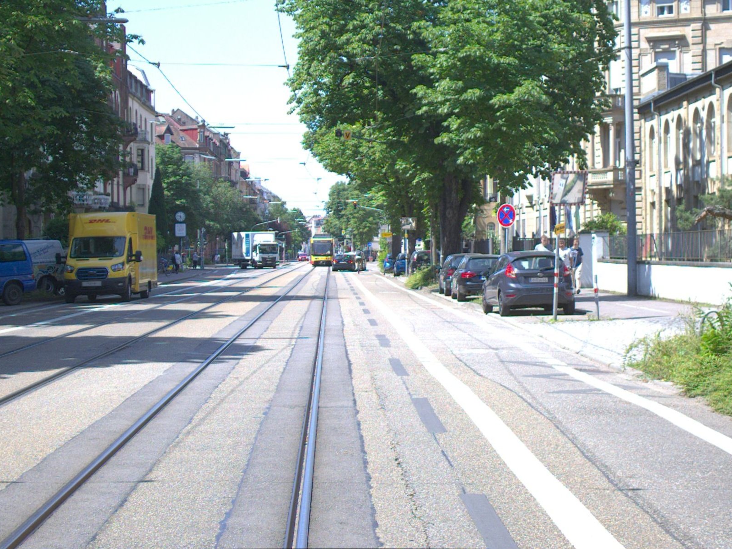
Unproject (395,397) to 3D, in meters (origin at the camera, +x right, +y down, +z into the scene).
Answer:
(0.31, 1.24, 15.88)

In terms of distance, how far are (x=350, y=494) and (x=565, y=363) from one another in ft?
41.3

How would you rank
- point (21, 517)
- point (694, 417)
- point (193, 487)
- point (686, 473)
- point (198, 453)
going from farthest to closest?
point (694, 417), point (198, 453), point (686, 473), point (193, 487), point (21, 517)

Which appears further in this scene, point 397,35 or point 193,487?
point 397,35

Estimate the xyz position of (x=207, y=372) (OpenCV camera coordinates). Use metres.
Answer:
(-1.90, 1.17, 18.83)

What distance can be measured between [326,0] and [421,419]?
42.6 m

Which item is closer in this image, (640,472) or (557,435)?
(640,472)

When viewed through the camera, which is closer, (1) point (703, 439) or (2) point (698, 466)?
(2) point (698, 466)

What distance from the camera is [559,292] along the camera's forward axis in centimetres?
3495

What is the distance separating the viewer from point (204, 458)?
1111 cm

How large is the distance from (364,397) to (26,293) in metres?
32.0

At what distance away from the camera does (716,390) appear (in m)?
16.4

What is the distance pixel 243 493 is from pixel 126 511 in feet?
2.97

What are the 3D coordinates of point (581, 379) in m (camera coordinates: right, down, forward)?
(2.63, 1.27, 19.21)

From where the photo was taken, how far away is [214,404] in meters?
15.2

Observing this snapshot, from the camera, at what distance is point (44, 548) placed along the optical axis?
7.90 m

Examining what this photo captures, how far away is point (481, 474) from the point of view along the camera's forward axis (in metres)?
10.6

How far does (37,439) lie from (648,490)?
16.3 feet

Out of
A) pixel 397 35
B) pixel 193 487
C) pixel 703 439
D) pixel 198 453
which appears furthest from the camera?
pixel 397 35

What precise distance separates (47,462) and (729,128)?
168 ft

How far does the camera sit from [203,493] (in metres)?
9.65

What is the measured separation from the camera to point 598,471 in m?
10.9

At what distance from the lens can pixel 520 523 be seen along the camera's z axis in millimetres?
8724
